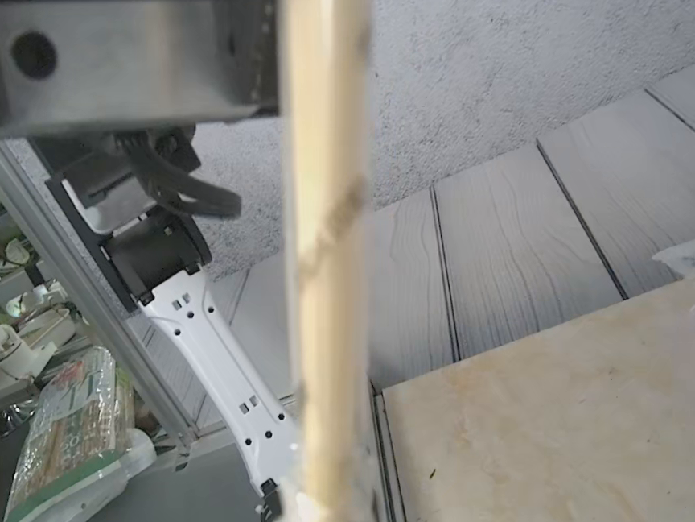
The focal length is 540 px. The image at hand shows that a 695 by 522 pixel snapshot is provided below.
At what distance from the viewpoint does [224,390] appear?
1.382 feet

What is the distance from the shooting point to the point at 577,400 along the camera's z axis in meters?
0.578

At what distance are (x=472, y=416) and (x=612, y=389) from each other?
149mm

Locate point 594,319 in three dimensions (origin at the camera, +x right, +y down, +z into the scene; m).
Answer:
(0.301, 0.071, 0.673)

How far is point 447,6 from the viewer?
59.7 cm

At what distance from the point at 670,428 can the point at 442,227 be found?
0.320m

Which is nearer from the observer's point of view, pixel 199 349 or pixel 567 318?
pixel 199 349

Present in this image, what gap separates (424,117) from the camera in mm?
640

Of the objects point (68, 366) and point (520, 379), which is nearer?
point (520, 379)

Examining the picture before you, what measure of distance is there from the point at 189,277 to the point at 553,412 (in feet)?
1.325

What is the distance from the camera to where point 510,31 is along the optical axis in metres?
0.610

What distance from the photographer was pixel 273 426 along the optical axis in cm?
43.5

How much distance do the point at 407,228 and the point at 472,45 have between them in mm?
203

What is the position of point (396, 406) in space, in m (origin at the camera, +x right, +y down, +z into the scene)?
(0.062, 0.176, 0.676)

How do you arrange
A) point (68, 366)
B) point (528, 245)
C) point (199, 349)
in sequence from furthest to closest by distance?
point (68, 366) → point (528, 245) → point (199, 349)

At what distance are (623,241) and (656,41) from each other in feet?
0.710

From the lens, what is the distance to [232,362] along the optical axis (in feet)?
1.388

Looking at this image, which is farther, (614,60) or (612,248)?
(612,248)

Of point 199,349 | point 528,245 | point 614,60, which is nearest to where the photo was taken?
point 199,349

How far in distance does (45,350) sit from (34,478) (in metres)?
0.499

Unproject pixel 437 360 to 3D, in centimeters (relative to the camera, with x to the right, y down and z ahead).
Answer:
(12.8, 13.7, 77.2)

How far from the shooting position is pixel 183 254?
431mm

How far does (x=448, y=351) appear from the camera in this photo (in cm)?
76.6
